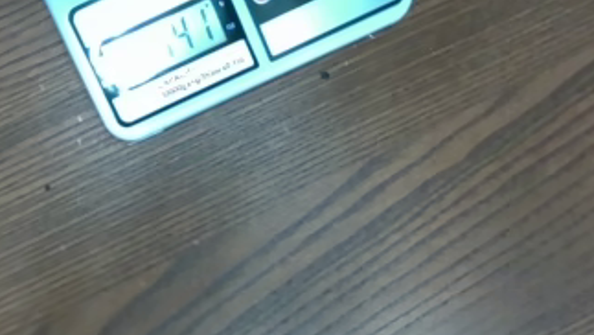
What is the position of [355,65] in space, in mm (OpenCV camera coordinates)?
(27, -48, 298)

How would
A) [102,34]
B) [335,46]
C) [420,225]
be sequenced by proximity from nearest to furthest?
1. [102,34]
2. [335,46]
3. [420,225]

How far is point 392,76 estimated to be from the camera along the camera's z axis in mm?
301

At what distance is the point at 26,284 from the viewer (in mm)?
271

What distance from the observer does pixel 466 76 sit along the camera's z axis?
308 mm

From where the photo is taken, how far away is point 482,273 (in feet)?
1.020

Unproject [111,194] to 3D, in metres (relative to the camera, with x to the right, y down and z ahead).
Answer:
(-0.089, 0.013, 0.277)

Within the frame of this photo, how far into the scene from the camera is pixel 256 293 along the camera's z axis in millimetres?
291

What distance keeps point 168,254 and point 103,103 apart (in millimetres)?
78

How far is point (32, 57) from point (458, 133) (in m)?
0.208

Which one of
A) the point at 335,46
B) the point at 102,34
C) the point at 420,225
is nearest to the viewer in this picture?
the point at 102,34

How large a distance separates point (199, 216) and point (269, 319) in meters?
0.062

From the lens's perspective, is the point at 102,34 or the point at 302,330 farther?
the point at 302,330

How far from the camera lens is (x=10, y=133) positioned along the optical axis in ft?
0.881

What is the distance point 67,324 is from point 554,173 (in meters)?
0.253

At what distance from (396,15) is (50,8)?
0.506 ft

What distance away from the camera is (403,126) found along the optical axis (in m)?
0.302

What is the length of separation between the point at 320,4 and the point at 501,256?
15.3 centimetres

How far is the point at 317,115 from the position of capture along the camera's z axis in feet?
0.967

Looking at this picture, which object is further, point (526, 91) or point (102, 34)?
point (526, 91)

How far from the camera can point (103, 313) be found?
27.7 cm

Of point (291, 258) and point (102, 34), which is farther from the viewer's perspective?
point (291, 258)

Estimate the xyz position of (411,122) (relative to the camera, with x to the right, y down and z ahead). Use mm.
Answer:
(54, -21, 303)
